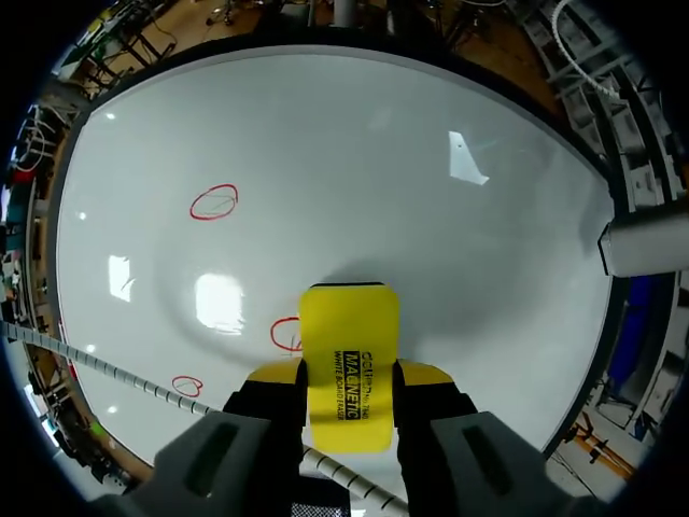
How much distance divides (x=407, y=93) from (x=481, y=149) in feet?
0.240

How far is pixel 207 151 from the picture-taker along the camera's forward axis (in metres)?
0.130

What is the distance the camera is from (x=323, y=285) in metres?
0.103

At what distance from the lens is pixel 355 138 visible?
0.136 m

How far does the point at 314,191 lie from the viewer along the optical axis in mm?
138

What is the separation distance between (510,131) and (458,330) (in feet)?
0.598

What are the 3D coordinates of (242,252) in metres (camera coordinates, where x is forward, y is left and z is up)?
(0.137, 0.070, 0.007)

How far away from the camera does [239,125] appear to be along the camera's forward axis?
0.131m

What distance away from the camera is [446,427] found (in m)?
0.049

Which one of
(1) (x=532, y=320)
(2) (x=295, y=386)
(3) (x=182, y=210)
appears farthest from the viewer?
(1) (x=532, y=320)

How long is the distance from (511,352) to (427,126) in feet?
0.665

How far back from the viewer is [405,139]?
0.138 m

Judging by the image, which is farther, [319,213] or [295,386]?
[319,213]

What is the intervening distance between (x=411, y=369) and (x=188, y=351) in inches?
6.55

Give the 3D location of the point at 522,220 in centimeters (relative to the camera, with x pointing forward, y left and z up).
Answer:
(14.8, -14.4, 3.6)

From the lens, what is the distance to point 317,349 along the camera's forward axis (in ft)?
0.321

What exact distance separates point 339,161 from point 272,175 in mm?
45

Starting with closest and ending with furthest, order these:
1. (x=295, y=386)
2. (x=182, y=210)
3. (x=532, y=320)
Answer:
1. (x=295, y=386)
2. (x=182, y=210)
3. (x=532, y=320)

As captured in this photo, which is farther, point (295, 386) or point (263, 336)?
point (263, 336)

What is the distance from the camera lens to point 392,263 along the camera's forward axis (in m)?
0.143

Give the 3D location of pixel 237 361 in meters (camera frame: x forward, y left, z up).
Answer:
(0.142, 0.083, -0.072)

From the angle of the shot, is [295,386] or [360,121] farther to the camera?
[360,121]

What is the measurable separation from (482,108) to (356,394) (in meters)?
0.233
